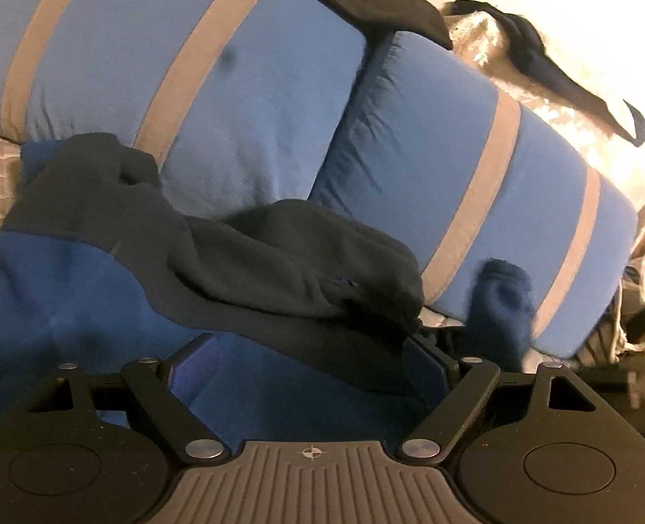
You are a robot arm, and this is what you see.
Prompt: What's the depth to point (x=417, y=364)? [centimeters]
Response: It's about 12.2 centimeters away.

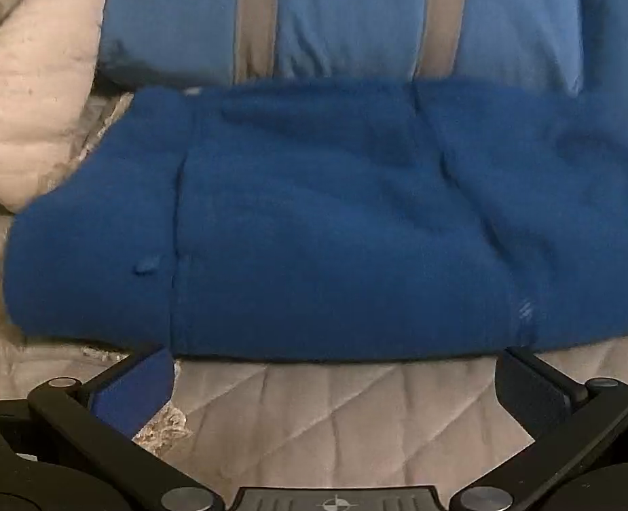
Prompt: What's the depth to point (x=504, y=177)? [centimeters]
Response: It's about 31.5 centimeters away.

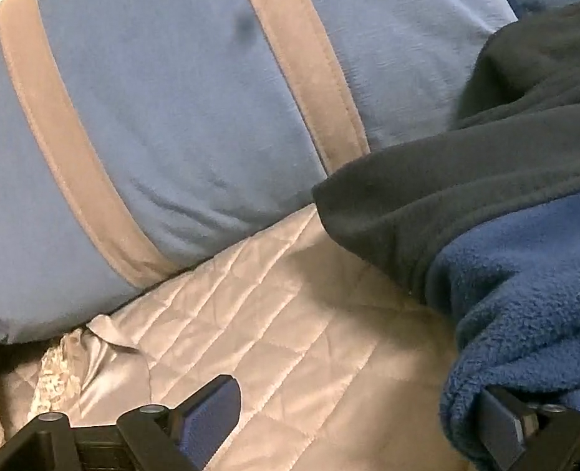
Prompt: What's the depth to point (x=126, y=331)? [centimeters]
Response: It's about 36.8 centimeters away.

